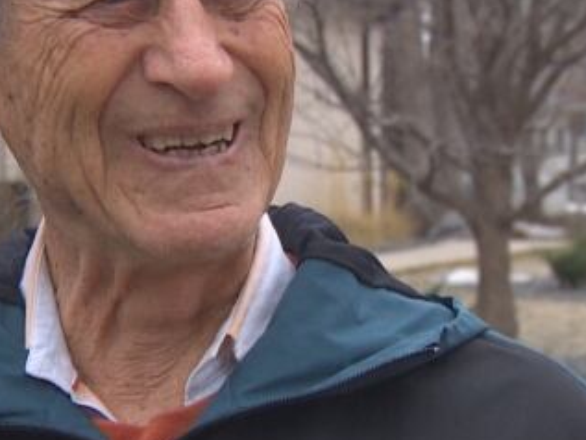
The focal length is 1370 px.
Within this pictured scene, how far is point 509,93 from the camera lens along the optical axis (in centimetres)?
696

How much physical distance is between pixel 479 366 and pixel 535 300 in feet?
37.6

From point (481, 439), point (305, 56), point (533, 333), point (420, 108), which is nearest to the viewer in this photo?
point (481, 439)

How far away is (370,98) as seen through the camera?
287 inches

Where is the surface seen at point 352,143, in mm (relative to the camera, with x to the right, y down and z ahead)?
(550, -716, 12816)

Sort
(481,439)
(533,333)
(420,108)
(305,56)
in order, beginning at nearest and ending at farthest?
(481,439) → (305,56) → (420,108) → (533,333)

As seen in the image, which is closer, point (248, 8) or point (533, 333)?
point (248, 8)

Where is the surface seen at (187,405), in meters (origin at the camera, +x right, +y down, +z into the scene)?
(-0.12, 0.21, 1.57)

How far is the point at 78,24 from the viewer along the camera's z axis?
147 cm

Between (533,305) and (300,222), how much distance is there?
35.6 ft

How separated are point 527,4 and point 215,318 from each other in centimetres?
566

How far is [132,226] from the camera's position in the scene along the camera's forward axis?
1.51m

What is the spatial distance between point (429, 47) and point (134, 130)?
5.99 meters

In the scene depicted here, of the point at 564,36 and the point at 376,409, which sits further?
the point at 564,36

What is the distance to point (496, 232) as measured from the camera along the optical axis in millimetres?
7481

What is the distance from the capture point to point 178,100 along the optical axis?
146 cm

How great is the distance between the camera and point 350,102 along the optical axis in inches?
266

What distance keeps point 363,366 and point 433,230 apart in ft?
53.7

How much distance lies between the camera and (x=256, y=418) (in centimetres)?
145

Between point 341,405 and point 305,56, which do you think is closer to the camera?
point 341,405

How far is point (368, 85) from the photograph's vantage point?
297 inches

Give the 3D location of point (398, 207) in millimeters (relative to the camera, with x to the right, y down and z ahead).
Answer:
(1328, -155, 17454)

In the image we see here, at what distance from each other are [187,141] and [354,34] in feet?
23.8
